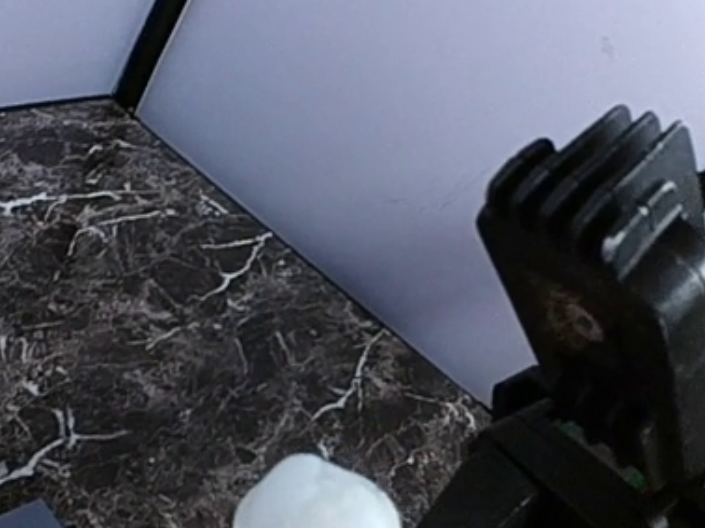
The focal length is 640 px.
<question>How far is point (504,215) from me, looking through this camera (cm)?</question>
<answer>8.5</answer>
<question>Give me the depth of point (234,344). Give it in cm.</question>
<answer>56.9</answer>
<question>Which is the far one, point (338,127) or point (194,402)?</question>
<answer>point (338,127)</answer>
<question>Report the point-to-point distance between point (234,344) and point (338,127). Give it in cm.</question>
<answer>32.3</answer>
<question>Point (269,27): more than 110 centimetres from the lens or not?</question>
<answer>no</answer>
